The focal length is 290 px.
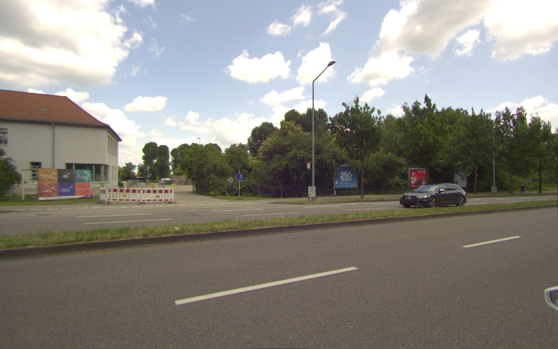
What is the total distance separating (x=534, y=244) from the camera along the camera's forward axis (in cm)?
657

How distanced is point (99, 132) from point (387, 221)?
37006mm

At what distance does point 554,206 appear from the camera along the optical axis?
1578 cm

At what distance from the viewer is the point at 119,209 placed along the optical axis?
14407 mm

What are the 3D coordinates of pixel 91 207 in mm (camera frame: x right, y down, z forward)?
(-10159, 1599, 15350)

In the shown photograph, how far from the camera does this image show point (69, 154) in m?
33.8

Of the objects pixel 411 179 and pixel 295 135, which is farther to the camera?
pixel 411 179

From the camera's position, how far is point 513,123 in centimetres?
4041

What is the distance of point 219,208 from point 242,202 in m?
4.83

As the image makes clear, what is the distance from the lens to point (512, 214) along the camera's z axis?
11.7 metres

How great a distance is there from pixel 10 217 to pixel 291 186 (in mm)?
25262

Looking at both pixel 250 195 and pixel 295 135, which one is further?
pixel 295 135

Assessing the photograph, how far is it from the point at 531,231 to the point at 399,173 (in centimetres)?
4007

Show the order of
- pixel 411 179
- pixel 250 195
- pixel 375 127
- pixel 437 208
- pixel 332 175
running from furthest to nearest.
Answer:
pixel 411 179 → pixel 332 175 → pixel 250 195 → pixel 375 127 → pixel 437 208

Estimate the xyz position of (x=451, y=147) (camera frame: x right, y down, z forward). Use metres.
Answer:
(21.91, -3.61, 36.74)

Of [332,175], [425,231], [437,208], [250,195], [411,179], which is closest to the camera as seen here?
[425,231]

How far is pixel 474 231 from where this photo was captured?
314 inches

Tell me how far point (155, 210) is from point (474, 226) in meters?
13.0

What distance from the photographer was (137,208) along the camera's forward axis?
49.7 feet

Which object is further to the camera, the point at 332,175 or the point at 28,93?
the point at 28,93

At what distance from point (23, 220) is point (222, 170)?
26874mm

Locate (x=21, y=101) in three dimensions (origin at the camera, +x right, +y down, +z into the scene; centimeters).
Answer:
(-3166, -885, 3491)

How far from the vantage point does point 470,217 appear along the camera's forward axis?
1068 centimetres
